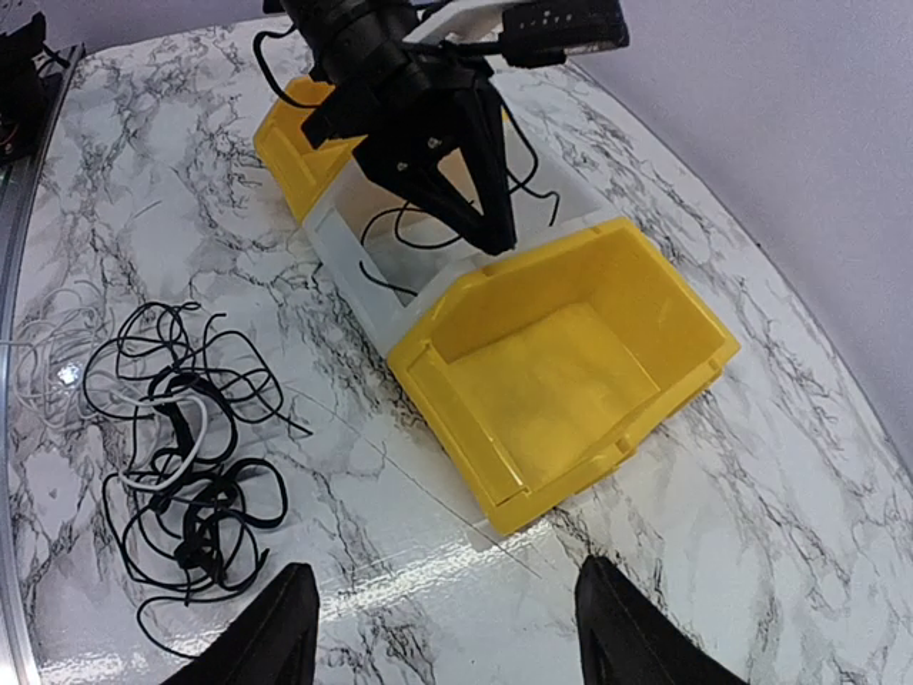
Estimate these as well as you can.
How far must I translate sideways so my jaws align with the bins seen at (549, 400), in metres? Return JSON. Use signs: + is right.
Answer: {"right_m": 0.068}
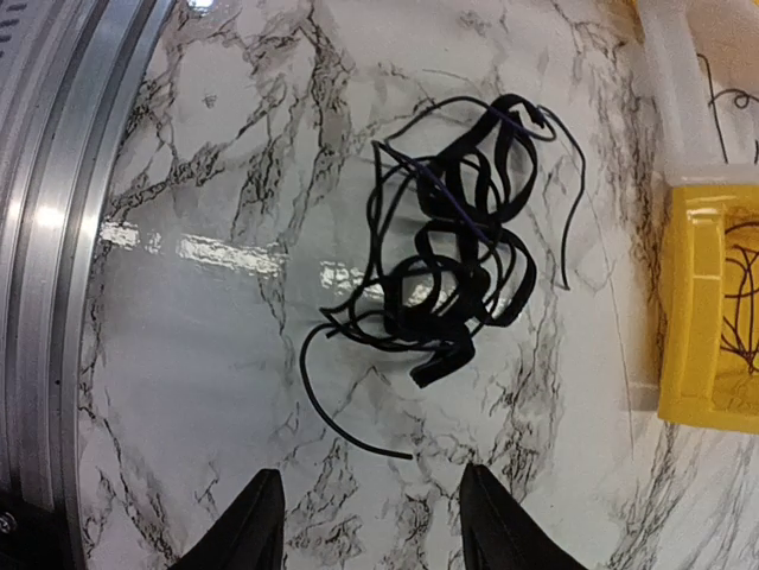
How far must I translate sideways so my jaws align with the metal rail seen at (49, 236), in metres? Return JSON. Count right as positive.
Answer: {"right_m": -0.144}
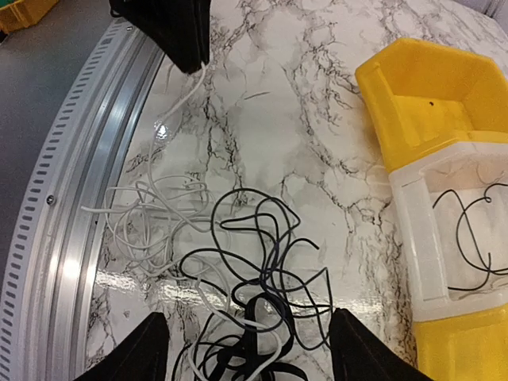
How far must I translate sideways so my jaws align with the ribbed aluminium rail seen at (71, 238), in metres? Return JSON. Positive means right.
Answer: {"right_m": -0.166}
